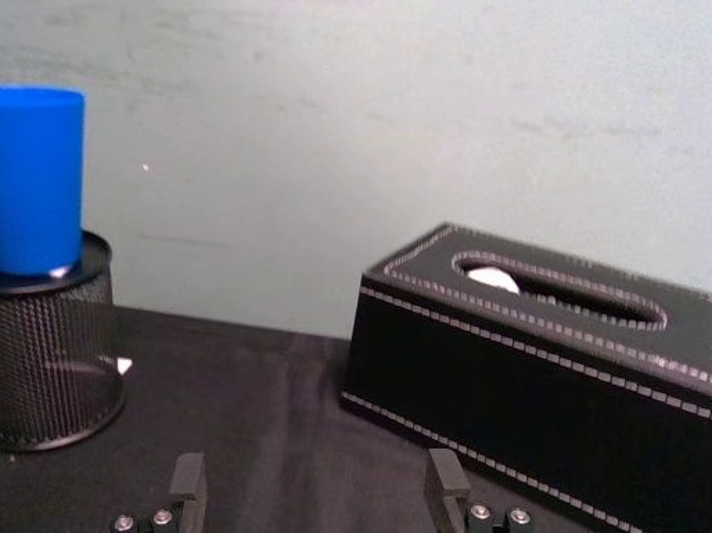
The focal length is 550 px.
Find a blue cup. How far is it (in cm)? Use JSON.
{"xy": [17, 134], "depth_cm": 22.8}
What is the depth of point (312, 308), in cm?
71.4
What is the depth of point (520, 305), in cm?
28.1
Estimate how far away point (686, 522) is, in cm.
24.8
